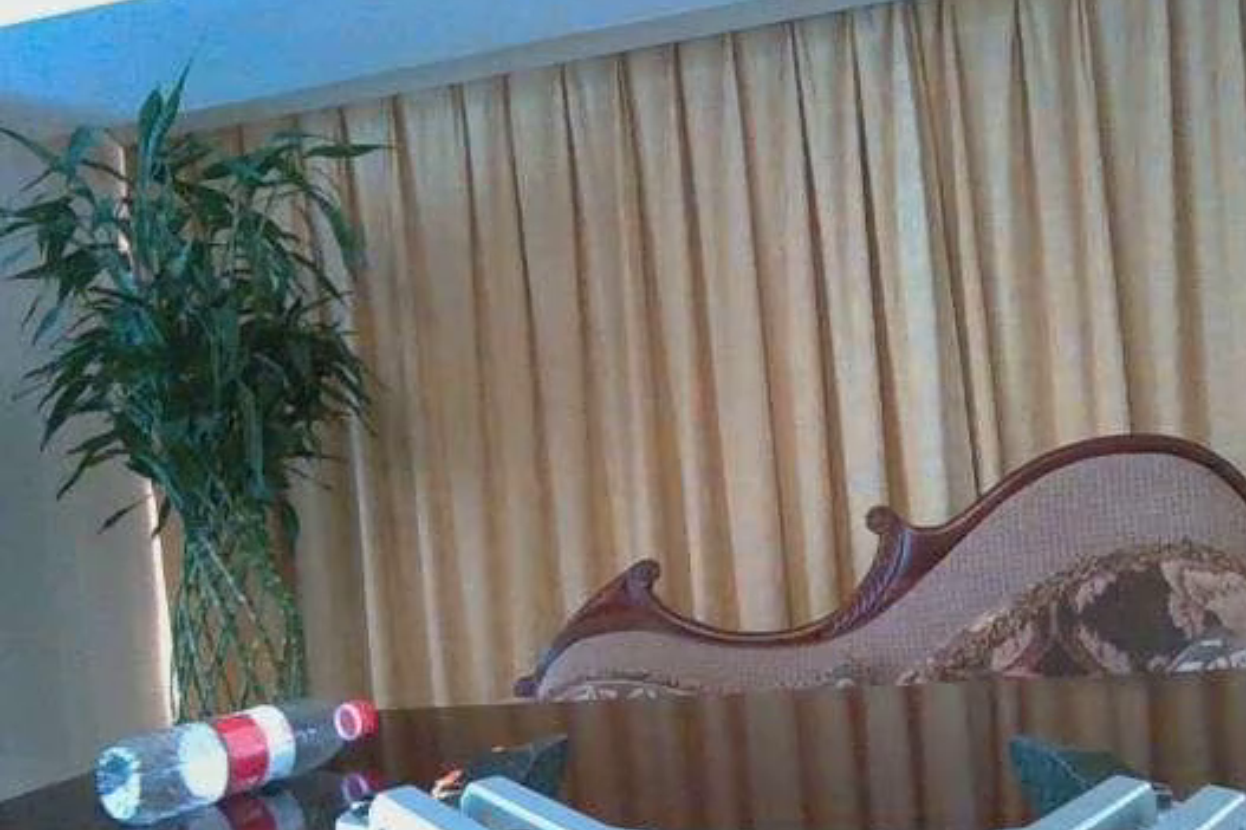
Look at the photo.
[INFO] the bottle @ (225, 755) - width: 5.8 centimetres
